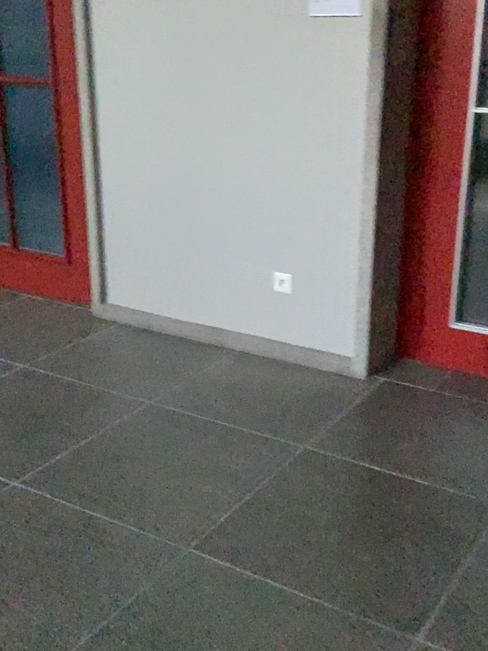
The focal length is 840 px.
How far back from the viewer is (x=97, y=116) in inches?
151

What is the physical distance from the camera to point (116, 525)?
2463mm

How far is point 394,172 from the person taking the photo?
11.1 ft

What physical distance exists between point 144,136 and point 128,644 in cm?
235

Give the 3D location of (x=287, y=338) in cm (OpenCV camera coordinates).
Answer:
(19, 6, 364)

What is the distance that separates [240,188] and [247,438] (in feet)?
3.73

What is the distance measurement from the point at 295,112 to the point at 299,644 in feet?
6.77

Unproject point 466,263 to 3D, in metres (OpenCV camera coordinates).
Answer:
(0.90, -0.25, 3.39)

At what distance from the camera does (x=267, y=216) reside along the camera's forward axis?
352 centimetres

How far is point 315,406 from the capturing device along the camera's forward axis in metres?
3.21

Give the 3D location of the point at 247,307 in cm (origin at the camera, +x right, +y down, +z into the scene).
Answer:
(2, -8, 371)

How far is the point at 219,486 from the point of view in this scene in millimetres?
2668

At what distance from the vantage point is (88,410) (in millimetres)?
3163

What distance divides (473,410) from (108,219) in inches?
74.5

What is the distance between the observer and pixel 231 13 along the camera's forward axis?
131 inches

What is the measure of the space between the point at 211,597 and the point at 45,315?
228cm

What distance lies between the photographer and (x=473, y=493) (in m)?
2.62
